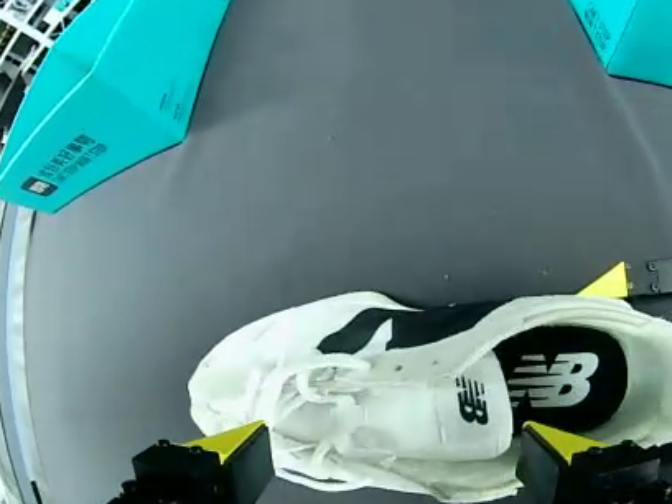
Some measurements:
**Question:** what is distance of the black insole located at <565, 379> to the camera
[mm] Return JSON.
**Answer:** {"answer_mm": 144}

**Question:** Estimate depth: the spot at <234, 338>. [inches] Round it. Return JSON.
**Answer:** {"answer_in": 8}

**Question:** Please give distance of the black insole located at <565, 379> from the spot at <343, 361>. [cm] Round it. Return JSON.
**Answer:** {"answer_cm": 12}

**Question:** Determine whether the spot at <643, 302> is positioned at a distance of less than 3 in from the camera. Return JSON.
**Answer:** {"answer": false}

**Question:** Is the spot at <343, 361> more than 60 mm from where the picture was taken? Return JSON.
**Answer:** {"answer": true}

